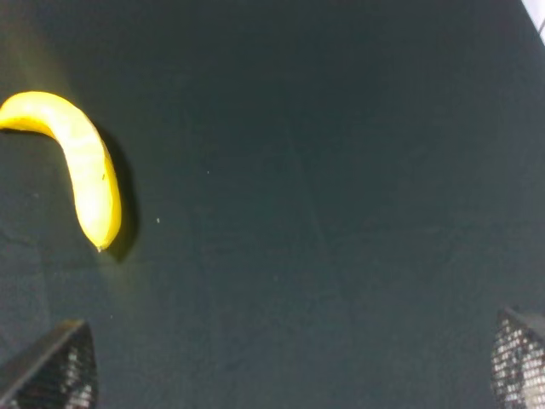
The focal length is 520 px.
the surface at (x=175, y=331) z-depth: 394 mm
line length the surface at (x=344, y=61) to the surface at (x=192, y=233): 244 mm
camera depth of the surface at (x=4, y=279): 413 mm
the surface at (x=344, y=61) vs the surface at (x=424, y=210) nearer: the surface at (x=424, y=210)
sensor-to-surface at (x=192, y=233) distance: 436 mm
